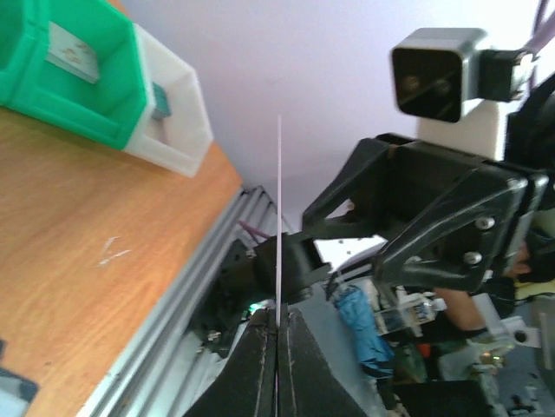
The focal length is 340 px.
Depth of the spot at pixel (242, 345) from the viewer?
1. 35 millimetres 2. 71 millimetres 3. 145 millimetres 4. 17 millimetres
2
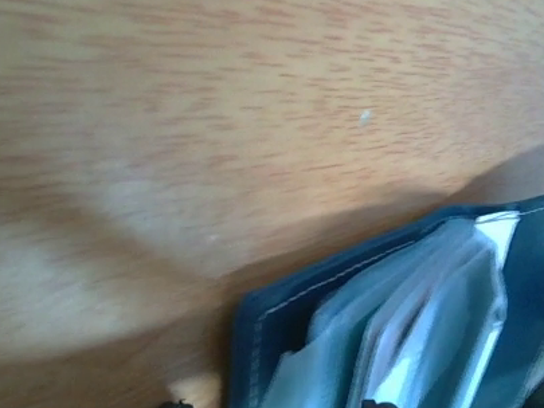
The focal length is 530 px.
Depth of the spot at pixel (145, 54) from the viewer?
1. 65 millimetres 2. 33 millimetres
1
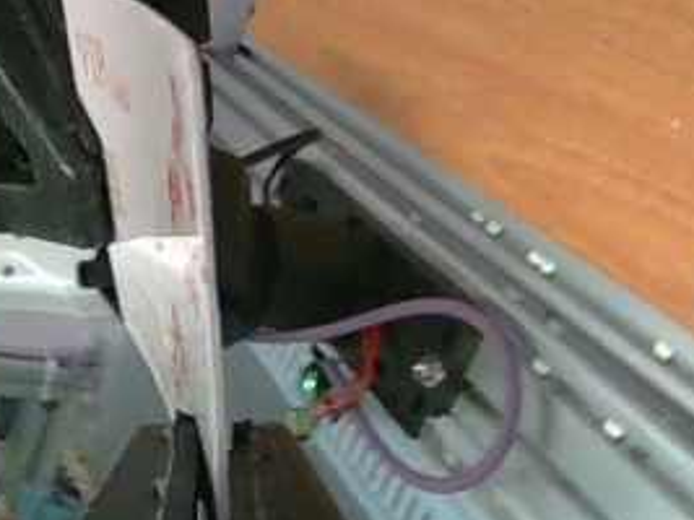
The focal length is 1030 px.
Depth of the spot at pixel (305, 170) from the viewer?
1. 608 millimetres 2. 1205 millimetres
1
